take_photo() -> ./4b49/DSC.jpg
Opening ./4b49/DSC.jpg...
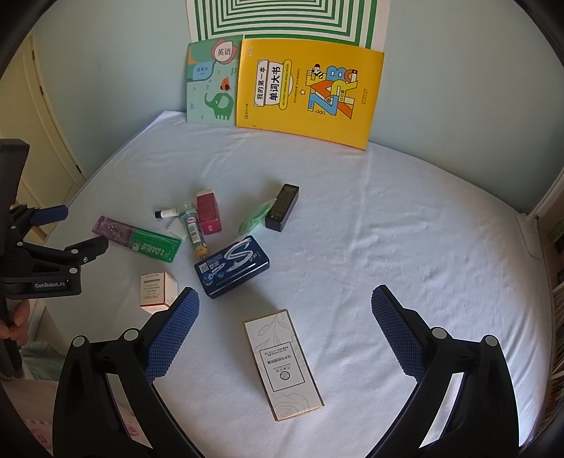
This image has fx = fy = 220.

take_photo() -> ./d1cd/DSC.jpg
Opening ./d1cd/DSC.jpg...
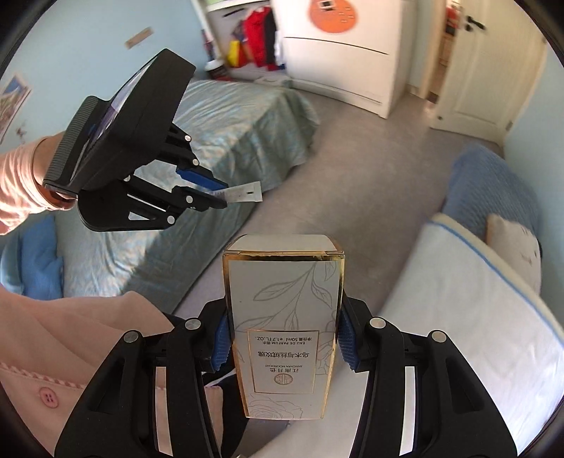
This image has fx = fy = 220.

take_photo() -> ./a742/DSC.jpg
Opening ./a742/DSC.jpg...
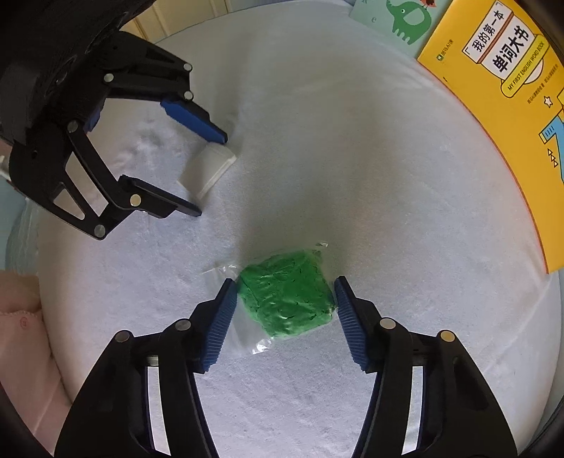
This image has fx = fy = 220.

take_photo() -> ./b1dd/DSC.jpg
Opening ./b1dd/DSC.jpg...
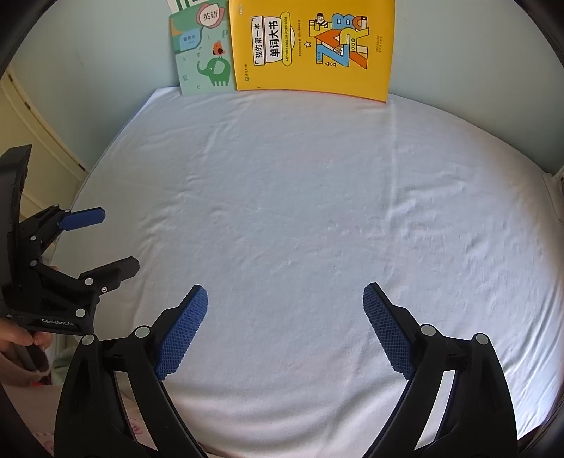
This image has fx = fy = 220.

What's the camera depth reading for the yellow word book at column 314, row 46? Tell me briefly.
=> Around 292 millimetres.
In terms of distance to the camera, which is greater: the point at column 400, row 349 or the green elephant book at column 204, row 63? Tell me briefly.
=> I'd go with the green elephant book at column 204, row 63.
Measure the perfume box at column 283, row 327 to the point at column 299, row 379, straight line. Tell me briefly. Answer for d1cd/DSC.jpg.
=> About 34 millimetres apart.
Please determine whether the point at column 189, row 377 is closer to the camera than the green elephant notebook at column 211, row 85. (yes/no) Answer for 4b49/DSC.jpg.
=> yes
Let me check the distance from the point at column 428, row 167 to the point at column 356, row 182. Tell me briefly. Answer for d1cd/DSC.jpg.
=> Somewhere around 482 millimetres.
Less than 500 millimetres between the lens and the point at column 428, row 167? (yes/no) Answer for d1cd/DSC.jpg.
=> no
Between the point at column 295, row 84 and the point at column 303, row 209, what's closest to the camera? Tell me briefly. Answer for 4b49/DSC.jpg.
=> The point at column 303, row 209 sits closer.
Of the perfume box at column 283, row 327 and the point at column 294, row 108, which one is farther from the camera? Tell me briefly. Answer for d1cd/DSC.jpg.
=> Farther: the point at column 294, row 108
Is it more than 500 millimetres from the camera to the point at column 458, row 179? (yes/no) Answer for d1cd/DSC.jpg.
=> yes
